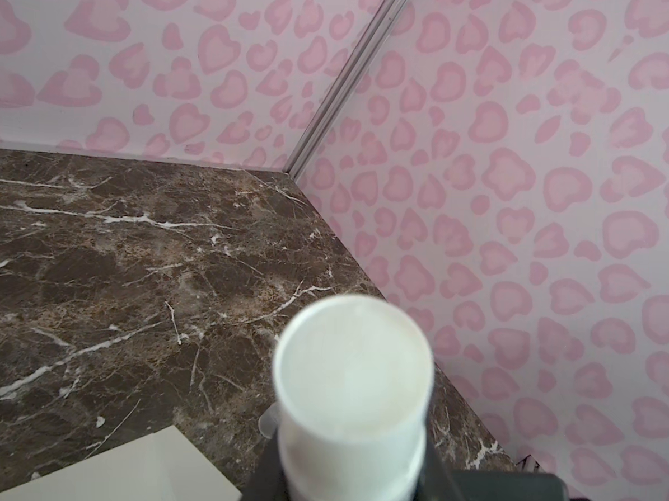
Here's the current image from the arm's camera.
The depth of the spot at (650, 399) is 57 cm.
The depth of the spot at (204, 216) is 59 cm.
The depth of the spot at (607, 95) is 56 cm.
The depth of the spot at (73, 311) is 38 cm.
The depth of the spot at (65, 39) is 45 cm.
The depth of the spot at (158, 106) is 59 cm.
